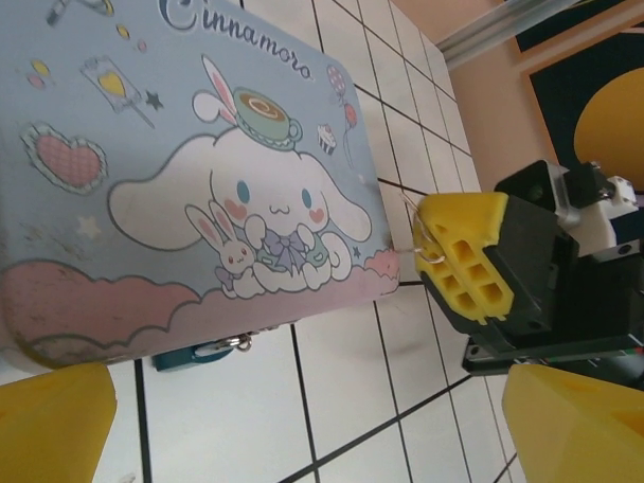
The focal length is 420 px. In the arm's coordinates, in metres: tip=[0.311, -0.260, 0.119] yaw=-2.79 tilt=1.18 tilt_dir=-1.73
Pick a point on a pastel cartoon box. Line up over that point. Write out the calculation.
Pastel cartoon box: pixel (179, 165)
Going straight down, the gripper lands at: (211, 394)
Error right in the image ≈ -0.022 m
Error up in the image ≈ 0.064 m
Image right, in the arm's axes = (cos(yaw), sin(yaw)) = (cos(-2.79), sin(-2.79)) = (-0.939, -0.344)
Image up, in the arm's axes = (-sin(yaw), cos(yaw)) = (0.344, -0.939)
Move = error right · image right + error up · image up = -0.022 · (-0.939, -0.344) + 0.064 · (0.344, -0.939) = (0.043, -0.053) m
Goal = tip + move = (0.311, -0.260) + (0.043, -0.053) = (0.354, -0.313) m
Length of the move = √(0.043² + (-0.053)²) = 0.068 m
Lined up to begin with (within 0.02 m)? 0.068 ≥ 0.02, so no
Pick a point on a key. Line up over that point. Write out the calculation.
Key: pixel (419, 250)
Going straight down, the gripper lands at: (211, 394)
Error right in the image ≈ 0.108 m
Error up in the image ≈ 0.076 m
Image right, in the arm's axes = (cos(yaw), sin(yaw)) = (cos(-2.79), sin(-2.79)) = (-0.939, -0.344)
Image up, in the arm's axes = (-sin(yaw), cos(yaw)) = (0.344, -0.939)
Move = error right · image right + error up · image up = 0.108 · (-0.939, -0.344) + 0.076 · (0.344, -0.939) = (-0.075, -0.109) m
Goal = tip + move = (0.311, -0.260) + (-0.075, -0.109) = (0.236, -0.369) m
Length of the move = √((-0.075)² + (-0.109)²) = 0.132 m
Lined up to begin with (within 0.02 m)? 0.132 ≥ 0.02, so no
